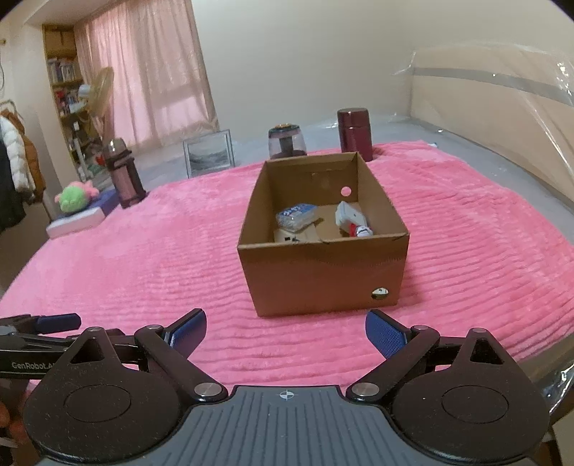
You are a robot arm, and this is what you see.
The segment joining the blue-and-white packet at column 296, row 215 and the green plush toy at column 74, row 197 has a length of 99 cm.
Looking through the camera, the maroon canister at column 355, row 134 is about 82 cm away.
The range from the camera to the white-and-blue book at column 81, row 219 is 86 cm.
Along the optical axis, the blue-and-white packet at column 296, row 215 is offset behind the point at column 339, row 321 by 18 cm.
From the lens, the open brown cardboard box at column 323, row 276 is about 34 cm away.
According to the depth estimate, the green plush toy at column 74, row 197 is 87 cm from the camera.
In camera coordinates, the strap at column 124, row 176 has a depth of 91 cm.
